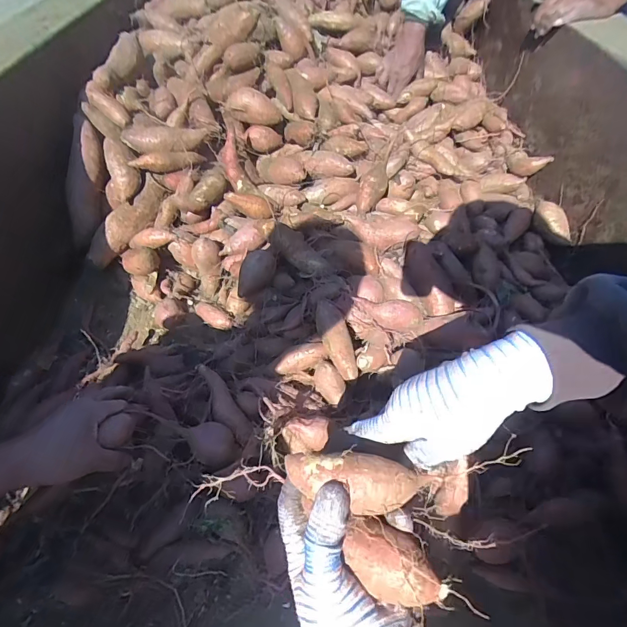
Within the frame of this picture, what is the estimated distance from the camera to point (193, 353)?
2.012ft

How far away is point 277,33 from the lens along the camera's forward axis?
942mm

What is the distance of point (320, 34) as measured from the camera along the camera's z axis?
106.6cm

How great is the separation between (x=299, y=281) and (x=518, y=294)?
386 millimetres

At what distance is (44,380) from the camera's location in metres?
0.596

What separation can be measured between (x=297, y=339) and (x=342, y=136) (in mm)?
477

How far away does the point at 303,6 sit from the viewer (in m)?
1.049

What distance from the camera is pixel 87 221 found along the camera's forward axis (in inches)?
27.93

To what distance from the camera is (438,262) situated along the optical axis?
0.658 metres

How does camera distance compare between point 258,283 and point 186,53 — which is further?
point 186,53

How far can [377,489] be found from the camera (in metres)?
0.265

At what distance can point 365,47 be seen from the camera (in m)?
1.102

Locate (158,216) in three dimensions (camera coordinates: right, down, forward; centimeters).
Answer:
(-28.1, -17.6, 72.0)

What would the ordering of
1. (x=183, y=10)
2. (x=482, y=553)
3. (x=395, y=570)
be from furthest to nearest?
(x=183, y=10) > (x=482, y=553) > (x=395, y=570)

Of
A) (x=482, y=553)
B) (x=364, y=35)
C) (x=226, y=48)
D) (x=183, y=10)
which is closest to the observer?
(x=482, y=553)

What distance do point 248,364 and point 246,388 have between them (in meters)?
0.054

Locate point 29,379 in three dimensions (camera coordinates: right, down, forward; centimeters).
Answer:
(-40.7, 9.4, 57.1)

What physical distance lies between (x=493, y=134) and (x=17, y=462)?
1.048 meters

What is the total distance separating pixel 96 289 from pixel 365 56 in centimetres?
92.5

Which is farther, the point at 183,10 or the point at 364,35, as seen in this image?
the point at 364,35

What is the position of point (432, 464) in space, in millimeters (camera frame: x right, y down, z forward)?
(89, 113, 298)

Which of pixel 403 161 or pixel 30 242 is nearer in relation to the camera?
pixel 30 242

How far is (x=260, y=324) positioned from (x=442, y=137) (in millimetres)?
697
